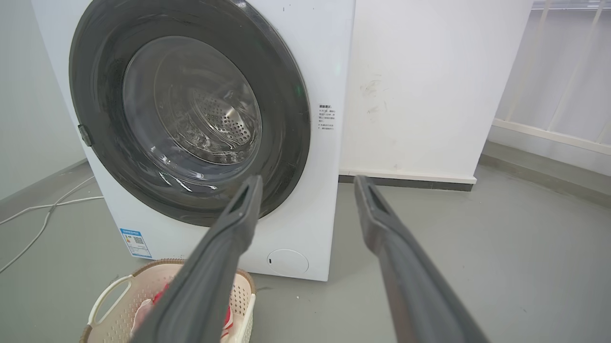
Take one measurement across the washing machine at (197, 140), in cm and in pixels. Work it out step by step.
Real size ~ 54.3 cm
Edges: (81, 140), (340, 140)
Apparent size = 340 - 81 = 259 px
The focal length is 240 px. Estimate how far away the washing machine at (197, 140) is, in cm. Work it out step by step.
Depth = focal length * real size / apparent size = 240 * 54.3 / 259 = 50.3 cm
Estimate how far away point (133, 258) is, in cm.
76.5
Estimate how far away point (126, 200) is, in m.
0.614
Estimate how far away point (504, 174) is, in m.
1.242
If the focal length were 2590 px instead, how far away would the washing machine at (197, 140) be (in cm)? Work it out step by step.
Depth = focal length * real size / apparent size = 2590 * 54.3 / 259 = 543.0 cm
